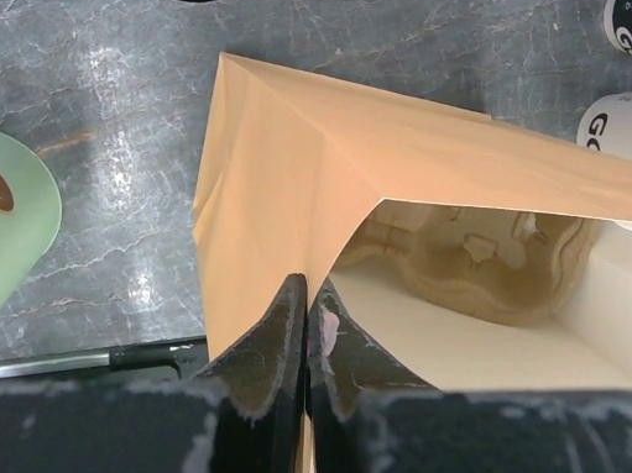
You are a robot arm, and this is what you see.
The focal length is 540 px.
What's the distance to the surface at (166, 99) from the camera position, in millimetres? 362
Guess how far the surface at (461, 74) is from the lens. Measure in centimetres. 39.6
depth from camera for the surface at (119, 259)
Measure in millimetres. 395
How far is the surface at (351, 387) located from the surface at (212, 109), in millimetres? 300
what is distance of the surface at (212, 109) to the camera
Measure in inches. 13.7
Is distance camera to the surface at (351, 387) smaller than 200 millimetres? Yes.
